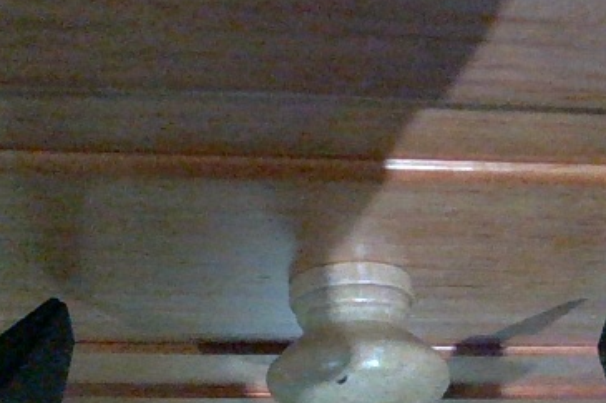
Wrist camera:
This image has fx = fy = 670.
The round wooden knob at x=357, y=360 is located 21 millimeters from the end effector's fingertips.
